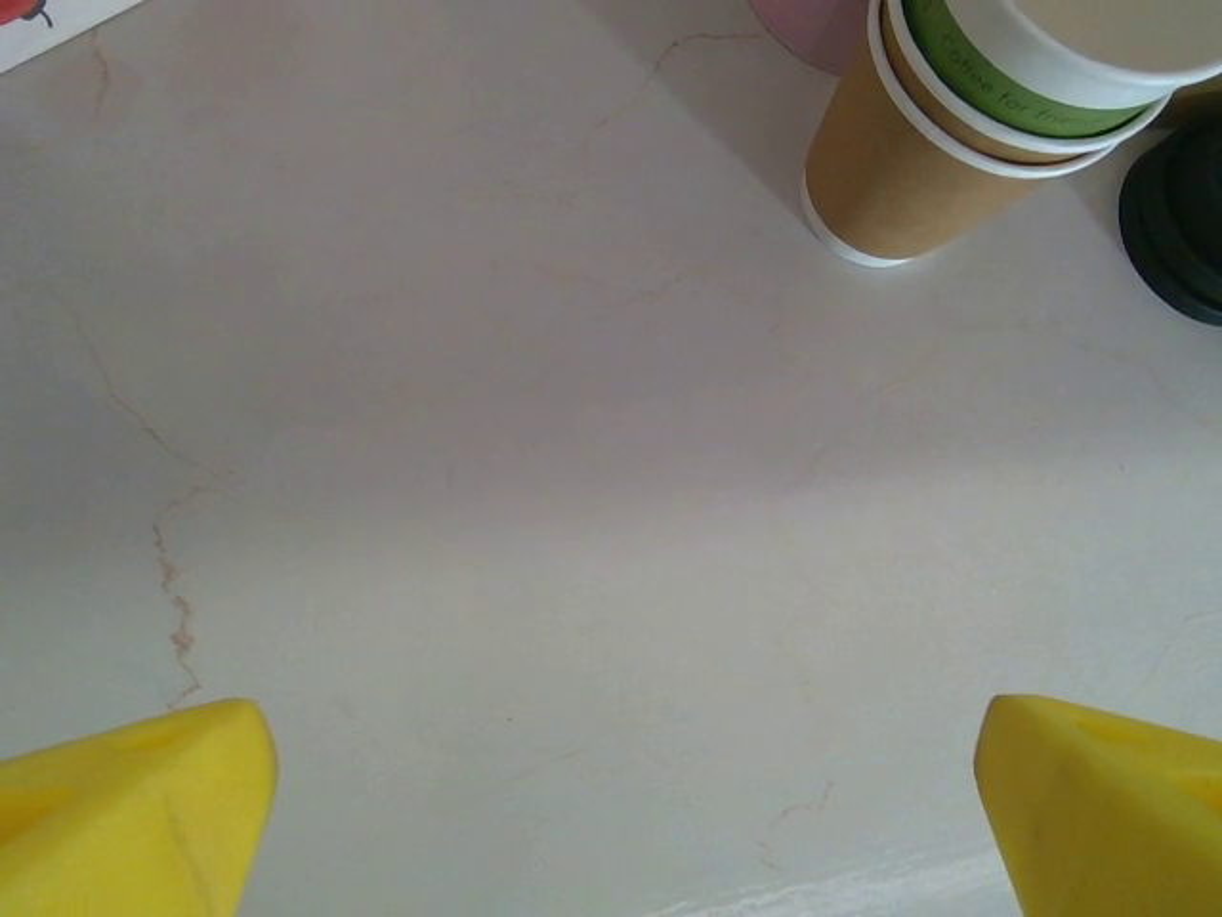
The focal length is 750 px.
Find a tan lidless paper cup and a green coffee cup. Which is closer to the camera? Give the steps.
Tan lidless paper cup: at (892, 190), depth ≈ 24.6 cm
Green coffee cup: at (957, 62), depth ≈ 19.2 cm
Compare the depths: 19.2 < 24.6
Closer: green coffee cup
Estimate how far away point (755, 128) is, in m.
0.309
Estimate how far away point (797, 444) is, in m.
0.285
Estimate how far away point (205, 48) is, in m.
0.285
